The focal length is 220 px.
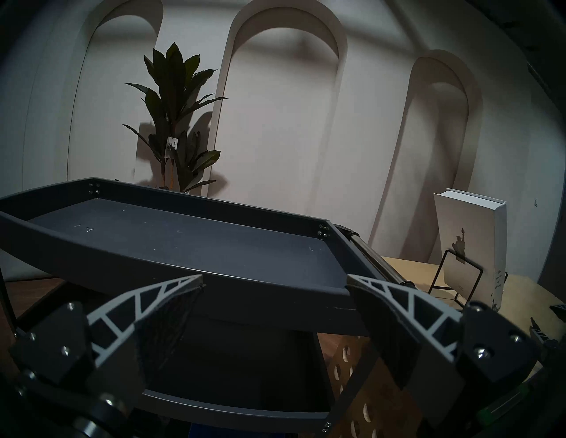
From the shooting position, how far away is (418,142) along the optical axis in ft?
5.473

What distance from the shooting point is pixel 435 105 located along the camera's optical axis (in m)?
1.596

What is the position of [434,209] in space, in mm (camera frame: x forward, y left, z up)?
(1816, -1411, 72)

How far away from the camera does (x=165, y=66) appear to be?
3.199 feet

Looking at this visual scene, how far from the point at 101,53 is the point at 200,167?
4.502ft

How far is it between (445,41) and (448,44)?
3.7 centimetres

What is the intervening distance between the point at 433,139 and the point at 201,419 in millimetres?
2235

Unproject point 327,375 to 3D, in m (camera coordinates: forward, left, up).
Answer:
(0.400, -0.098, -0.319)

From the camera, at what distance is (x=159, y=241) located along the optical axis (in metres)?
0.387

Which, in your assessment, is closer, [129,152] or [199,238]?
[199,238]

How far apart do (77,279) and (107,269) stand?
0.059 meters

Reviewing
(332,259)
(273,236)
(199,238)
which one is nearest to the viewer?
(199,238)

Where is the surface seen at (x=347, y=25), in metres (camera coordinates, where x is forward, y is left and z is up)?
(1.253, -0.466, 1.316)

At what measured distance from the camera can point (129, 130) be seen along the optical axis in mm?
1507

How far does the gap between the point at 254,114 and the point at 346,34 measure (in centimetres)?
85.3

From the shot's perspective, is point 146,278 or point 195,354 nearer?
point 146,278

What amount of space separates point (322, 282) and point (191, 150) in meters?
1.265

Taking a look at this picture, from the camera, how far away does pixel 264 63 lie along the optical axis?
1.466m

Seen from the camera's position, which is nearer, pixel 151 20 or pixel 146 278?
pixel 146 278

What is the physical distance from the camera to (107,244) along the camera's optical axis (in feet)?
1.086

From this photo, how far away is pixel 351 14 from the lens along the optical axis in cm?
123.1

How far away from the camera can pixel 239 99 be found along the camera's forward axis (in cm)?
152.3

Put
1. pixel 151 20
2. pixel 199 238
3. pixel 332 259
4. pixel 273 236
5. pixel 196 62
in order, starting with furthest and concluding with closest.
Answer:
pixel 151 20 > pixel 196 62 > pixel 273 236 > pixel 332 259 > pixel 199 238
